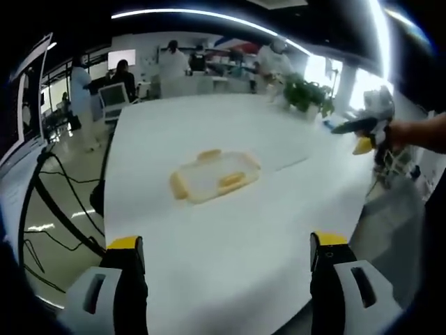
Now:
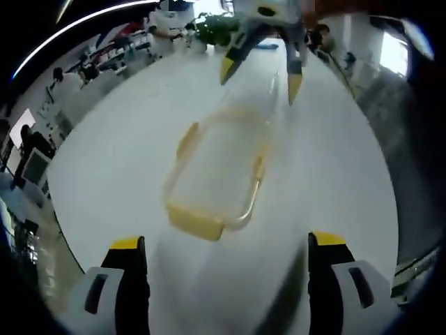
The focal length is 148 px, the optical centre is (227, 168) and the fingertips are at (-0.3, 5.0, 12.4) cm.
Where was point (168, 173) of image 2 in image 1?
[188, 162]
